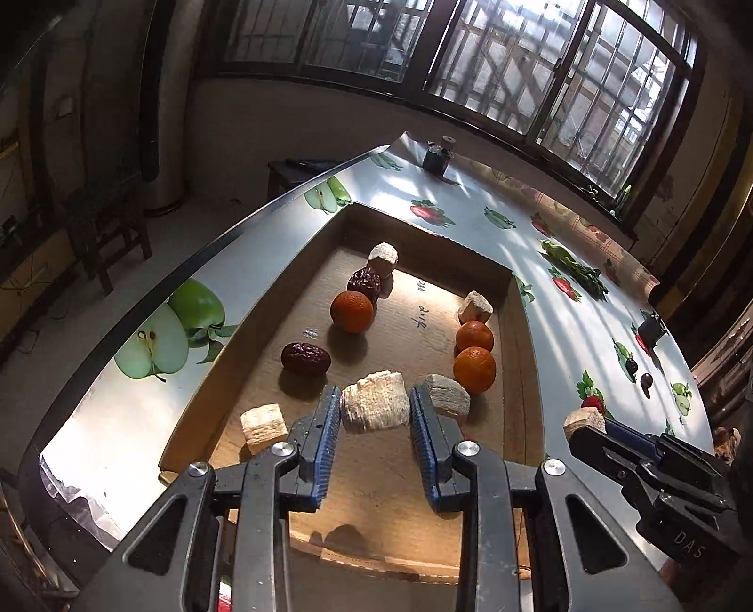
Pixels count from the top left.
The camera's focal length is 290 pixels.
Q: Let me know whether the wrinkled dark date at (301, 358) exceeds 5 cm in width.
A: nope
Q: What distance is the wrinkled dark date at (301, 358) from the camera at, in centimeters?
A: 17.6
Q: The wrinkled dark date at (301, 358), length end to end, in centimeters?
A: 3.2
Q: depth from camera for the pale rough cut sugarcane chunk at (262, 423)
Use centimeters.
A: 13.5
